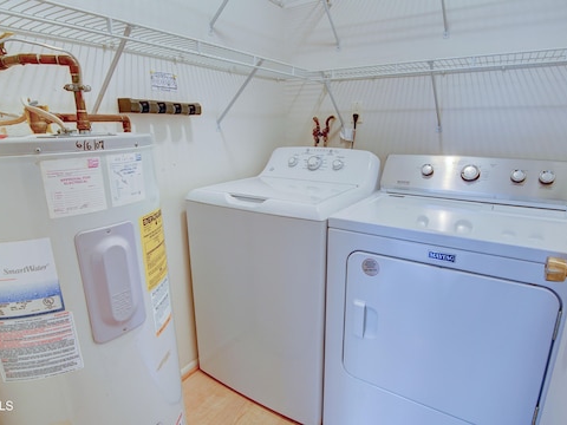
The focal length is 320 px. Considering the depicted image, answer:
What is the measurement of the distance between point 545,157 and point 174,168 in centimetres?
183

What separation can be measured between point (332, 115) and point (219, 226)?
3.85ft

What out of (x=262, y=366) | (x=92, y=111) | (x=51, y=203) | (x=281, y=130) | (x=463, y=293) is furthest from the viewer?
(x=281, y=130)

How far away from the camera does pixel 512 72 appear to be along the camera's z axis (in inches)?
61.3

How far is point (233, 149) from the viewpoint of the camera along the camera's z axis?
1.93m

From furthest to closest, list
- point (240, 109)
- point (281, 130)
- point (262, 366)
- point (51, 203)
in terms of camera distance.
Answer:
point (281, 130), point (240, 109), point (262, 366), point (51, 203)

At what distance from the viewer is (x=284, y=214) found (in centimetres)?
127

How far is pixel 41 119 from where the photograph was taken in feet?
2.96

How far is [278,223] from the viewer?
129 cm

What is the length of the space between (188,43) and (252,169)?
2.69 ft

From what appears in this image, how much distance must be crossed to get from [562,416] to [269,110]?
2007mm

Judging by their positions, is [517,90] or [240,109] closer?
[517,90]

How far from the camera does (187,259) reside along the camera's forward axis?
1.71 m

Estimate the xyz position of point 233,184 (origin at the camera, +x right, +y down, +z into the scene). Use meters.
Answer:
(-0.26, -0.15, 1.71)

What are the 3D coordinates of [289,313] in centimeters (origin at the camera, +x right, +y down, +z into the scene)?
(3, 43, 136)

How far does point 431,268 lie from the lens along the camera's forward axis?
3.41 ft

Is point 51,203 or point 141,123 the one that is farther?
point 141,123

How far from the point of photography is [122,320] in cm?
80

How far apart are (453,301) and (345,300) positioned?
1.23 feet

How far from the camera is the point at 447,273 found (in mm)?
1018

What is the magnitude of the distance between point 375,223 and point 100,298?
2.80 ft

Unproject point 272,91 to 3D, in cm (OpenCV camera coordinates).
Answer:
(-7, -82, 217)

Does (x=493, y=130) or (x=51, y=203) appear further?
(x=493, y=130)
